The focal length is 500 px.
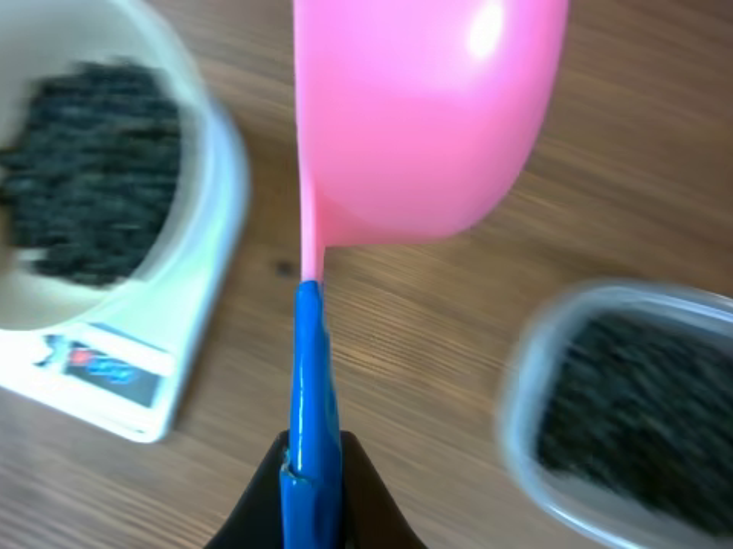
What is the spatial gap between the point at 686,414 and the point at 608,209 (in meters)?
0.120

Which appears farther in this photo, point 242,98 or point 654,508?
point 242,98

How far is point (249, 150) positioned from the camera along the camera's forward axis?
314mm

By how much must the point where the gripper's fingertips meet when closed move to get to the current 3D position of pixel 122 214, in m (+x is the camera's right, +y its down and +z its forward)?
(-0.121, -0.067, 0.159)

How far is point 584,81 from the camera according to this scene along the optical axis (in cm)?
31.5

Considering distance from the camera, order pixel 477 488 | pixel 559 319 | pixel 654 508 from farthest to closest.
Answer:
pixel 477 488
pixel 654 508
pixel 559 319

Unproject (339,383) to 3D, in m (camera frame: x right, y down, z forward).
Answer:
(-0.017, 0.068, 0.309)

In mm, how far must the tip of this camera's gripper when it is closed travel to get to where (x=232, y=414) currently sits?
234

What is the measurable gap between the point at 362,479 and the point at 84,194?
24.7cm

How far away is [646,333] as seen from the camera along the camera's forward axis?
0.860 ft

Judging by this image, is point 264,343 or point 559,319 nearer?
point 559,319

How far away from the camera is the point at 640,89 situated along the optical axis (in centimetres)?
31.4

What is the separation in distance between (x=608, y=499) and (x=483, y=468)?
67 mm

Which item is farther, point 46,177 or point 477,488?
point 477,488

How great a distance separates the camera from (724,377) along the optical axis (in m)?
0.266

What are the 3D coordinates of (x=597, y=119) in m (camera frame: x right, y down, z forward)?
(0.140, -0.094, 0.314)

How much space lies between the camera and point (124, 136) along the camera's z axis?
0.255 meters

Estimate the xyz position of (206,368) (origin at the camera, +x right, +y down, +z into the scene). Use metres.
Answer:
(-0.103, 0.060, 0.309)

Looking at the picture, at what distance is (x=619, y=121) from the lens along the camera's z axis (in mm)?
314

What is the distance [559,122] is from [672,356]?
14.8 cm

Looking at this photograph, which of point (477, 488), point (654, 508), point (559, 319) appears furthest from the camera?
point (477, 488)

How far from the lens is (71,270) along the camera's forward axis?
26.1 centimetres

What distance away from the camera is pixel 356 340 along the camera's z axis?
1.017 feet

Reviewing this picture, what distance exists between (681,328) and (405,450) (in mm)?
162

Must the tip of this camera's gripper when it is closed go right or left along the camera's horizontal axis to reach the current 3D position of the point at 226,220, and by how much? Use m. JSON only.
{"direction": "left", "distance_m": 0.075}

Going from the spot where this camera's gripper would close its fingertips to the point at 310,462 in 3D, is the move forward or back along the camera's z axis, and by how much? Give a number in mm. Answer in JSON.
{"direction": "back", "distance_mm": 28}

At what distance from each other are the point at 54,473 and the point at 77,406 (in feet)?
0.190
